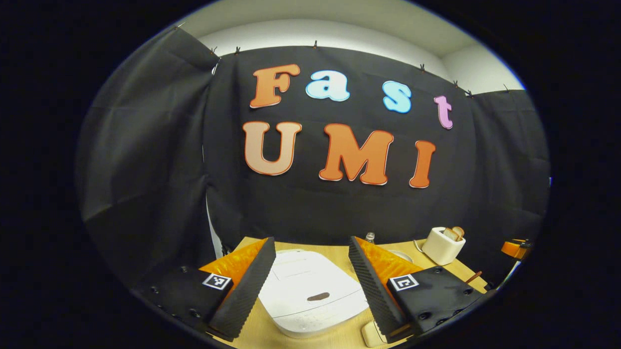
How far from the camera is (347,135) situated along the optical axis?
746mm

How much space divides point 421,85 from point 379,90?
0.355 m

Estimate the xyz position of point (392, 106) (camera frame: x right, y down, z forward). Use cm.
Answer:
(44.8, -42.9, 71.7)

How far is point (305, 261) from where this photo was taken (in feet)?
1.264

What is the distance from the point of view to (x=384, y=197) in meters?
0.786

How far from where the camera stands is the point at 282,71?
0.714 meters

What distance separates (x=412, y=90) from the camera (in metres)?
0.693

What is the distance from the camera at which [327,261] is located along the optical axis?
38.0 cm

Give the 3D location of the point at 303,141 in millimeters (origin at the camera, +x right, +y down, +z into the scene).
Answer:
(-36, -185, 767)

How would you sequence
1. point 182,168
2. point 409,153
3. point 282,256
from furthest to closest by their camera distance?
point 409,153, point 182,168, point 282,256

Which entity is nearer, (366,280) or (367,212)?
(366,280)

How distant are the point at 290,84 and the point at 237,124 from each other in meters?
0.380

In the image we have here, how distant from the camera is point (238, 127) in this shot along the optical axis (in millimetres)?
780

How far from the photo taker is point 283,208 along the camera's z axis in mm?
832

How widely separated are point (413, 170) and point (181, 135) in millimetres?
1273

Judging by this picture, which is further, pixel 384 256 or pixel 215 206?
pixel 215 206

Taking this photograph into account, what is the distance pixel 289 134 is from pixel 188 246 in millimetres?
929
